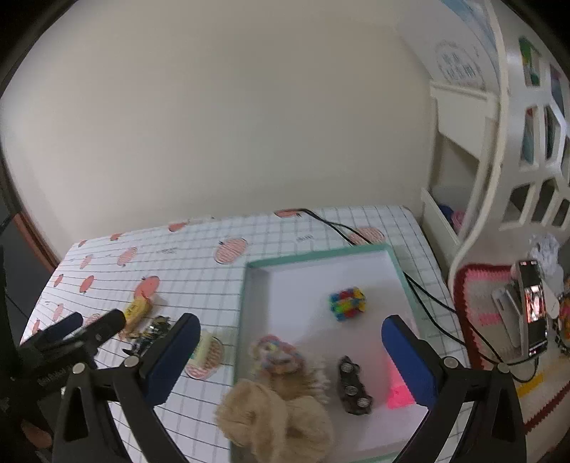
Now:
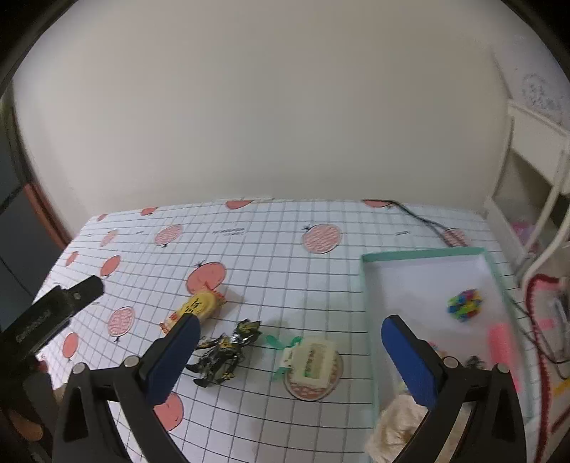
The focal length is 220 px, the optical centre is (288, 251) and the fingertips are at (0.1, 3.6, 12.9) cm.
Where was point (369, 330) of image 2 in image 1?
[243, 325]
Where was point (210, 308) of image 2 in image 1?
[143, 310]
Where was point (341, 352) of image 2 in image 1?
[224, 343]
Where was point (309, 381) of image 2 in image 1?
[193, 362]
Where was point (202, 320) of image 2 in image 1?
[138, 319]
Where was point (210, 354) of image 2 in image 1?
[137, 342]
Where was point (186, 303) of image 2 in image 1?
[128, 307]
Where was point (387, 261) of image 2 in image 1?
[275, 265]
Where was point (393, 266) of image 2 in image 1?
[281, 270]
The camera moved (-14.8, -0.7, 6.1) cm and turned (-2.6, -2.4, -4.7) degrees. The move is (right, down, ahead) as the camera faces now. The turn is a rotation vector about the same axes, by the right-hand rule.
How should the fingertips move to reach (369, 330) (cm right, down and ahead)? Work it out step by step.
Same point in image 1: (243, 325)
Lens distortion: too large to triangulate
Depth: about 22.7 cm
Right of the camera: about 9.3 cm
Down from the camera: about 9.0 cm
Offset = (right, down, depth) - fingertips = (9.3, 9.0, 22.7) - (0.1, 3.6, 12.9) = (9.2, 5.4, 9.8) cm
Between the fingers? no
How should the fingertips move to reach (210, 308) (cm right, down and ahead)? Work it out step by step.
Same point in image 1: (143, 310)
Lens distortion: too large to triangulate
Depth: about 26.4 cm
Right of the camera: about -10.0 cm
Down from the camera: about 7.4 cm
Offset = (right, down, depth) - fingertips = (-10.0, 7.4, 26.4) - (0.1, 3.6, 12.9) = (-10.1, 3.8, 13.5) cm
Between the fingers? no
